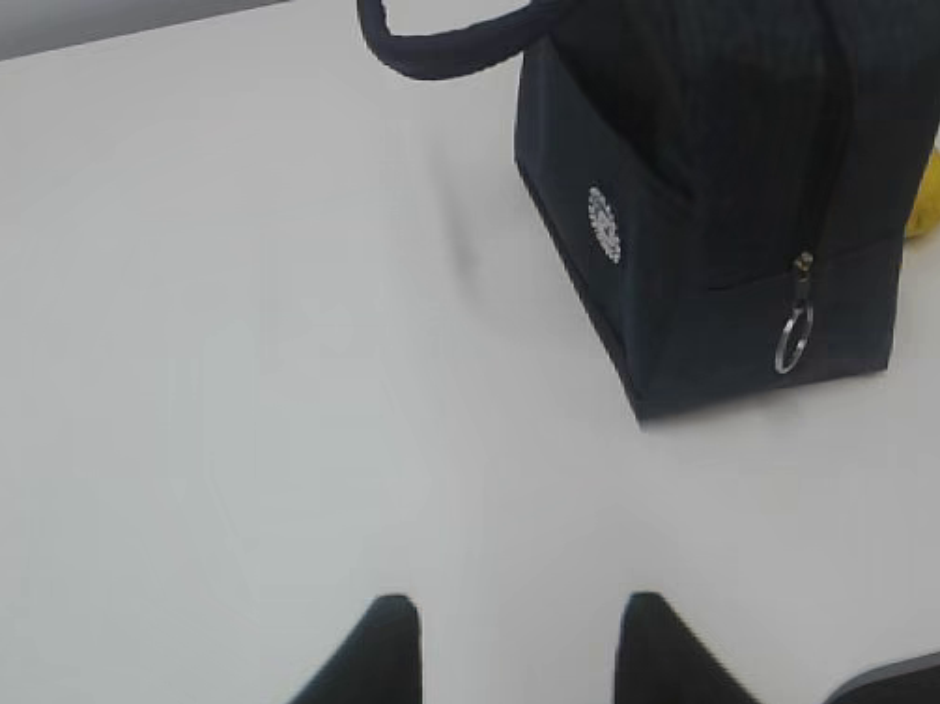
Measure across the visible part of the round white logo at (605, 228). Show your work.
Physical span ≈ 3.4 cm
Endpoints: (592, 187), (617, 262)
Apparent span = sqrt((617 - 592)^2 + (262 - 187)^2) = 79 px
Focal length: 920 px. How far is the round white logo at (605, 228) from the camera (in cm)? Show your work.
Distance = focal length * physical span / apparent span = 920 * 3.4 / 79 = 39.6 cm
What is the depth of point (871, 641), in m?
0.355
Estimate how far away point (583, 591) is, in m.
0.379
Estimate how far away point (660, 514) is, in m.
0.397
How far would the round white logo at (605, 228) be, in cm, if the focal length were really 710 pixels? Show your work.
Distance = focal length * physical span / apparent span = 710 * 3.4 / 79 = 30.6 cm
